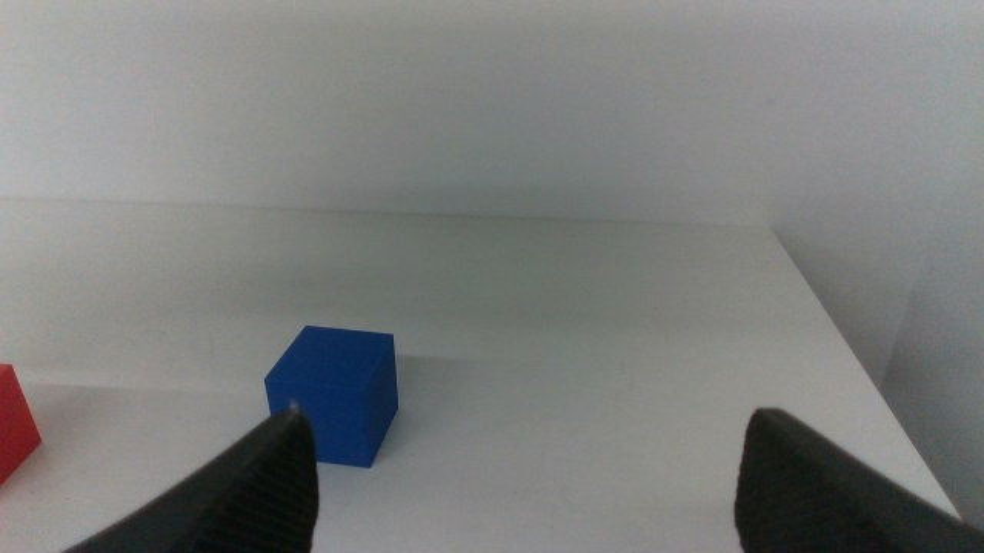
- If a reach ended at the red cube at (22, 440) instead of the blue cube at (332, 375), which way must the arm go to fix it, right or left?
- Right.
- Quick one: tapping the red cube at (22, 440) to move it nearer the blue cube at (332, 375). right or left side, as seen in the image?
- Left.
